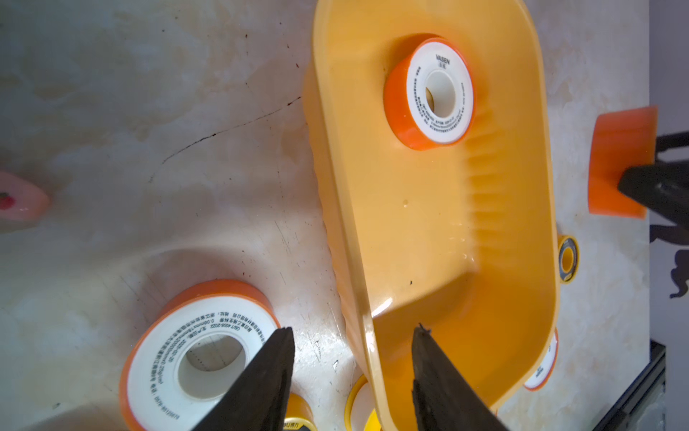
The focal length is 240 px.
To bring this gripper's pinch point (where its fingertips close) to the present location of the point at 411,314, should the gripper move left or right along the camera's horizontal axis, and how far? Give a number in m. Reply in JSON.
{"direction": "right", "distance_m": 0.053}

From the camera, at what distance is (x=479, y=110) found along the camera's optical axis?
19.6cm

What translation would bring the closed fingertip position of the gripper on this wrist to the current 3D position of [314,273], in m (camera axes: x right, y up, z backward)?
(-0.022, 0.009, -0.068)

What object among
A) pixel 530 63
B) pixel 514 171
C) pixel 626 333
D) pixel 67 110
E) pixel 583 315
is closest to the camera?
pixel 67 110

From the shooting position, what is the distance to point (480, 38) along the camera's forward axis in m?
0.172

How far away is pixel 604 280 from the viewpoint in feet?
1.173

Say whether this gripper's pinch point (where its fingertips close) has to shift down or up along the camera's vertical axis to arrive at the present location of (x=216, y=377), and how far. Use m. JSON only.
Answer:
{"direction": "down", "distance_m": 0.040}

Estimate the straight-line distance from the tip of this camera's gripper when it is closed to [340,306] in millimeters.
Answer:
79

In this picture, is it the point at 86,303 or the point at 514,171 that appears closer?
the point at 86,303

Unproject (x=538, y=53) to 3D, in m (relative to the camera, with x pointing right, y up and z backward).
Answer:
(0.129, 0.098, -0.162)

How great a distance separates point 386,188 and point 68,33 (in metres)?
0.181

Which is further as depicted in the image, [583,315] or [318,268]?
[583,315]

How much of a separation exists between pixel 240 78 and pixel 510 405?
0.391 meters

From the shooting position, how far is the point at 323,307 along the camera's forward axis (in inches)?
6.58

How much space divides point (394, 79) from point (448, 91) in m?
0.046

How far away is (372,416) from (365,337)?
0.302 ft

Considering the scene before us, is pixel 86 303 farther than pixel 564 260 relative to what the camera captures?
No

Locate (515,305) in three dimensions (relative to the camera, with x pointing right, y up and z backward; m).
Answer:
(0.137, -0.073, -0.194)

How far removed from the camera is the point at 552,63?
0.276 m

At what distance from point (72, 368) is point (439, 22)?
0.894 ft

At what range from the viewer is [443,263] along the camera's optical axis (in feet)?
0.682

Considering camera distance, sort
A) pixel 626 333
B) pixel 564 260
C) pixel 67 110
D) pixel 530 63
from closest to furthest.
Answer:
pixel 67 110 < pixel 530 63 < pixel 564 260 < pixel 626 333

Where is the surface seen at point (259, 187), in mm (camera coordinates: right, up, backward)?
(-52, 12, -145)

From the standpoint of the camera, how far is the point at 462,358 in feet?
0.606

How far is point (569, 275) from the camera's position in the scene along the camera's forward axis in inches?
11.10

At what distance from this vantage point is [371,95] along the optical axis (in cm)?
17.3

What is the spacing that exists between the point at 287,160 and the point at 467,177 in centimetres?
15.5
